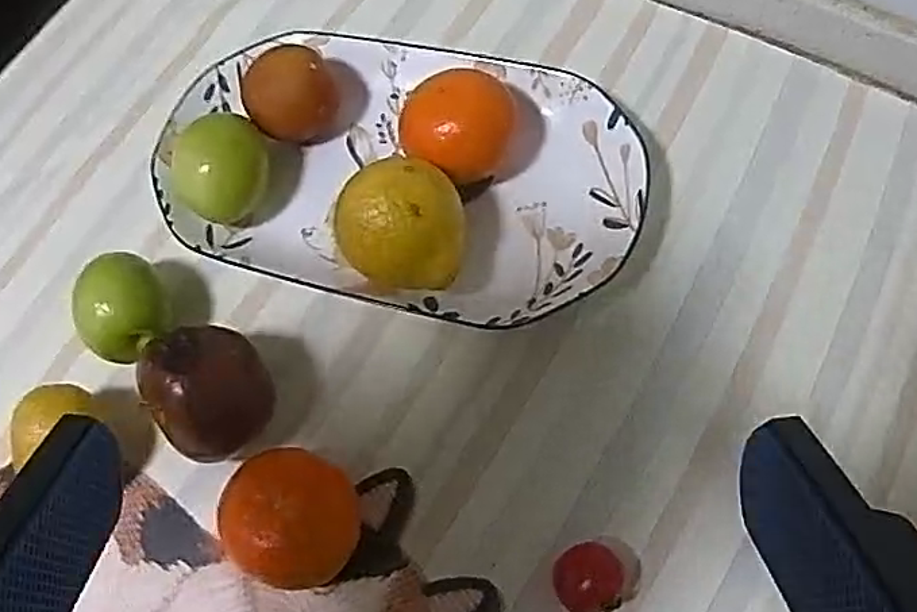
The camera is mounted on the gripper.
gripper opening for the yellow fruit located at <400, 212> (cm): 6.0
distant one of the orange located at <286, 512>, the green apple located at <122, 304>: green apple
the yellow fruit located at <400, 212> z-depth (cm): 36.5
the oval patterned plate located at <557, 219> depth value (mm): 413
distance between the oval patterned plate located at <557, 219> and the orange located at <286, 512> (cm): 19.3
